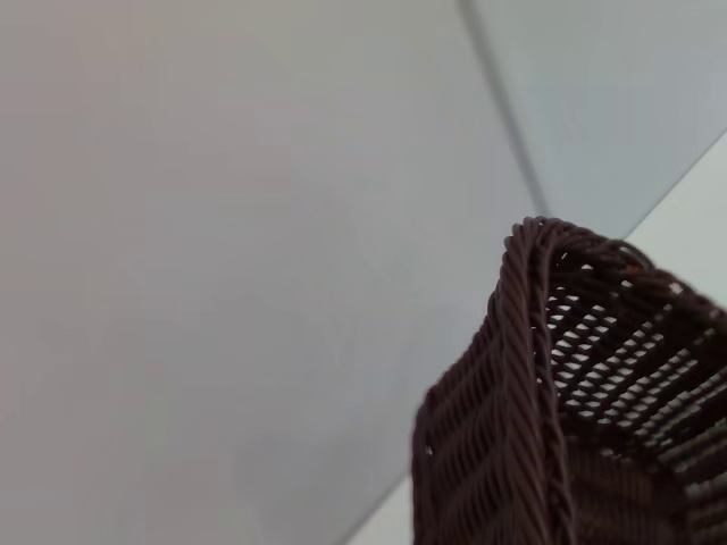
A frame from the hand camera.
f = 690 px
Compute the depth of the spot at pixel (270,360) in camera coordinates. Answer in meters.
0.384 meters, roughly.

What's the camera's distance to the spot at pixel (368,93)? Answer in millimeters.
The spot at pixel (368,93) sits about 362 millimeters away.

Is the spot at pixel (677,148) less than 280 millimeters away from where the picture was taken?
no

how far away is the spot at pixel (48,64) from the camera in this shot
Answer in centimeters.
It's about 28.1 centimeters away.

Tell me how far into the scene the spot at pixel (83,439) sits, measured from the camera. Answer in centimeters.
Estimated at 34.0 centimeters.

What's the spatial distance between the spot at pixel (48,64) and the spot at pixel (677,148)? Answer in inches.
Roughly 17.8 inches in a straight line.

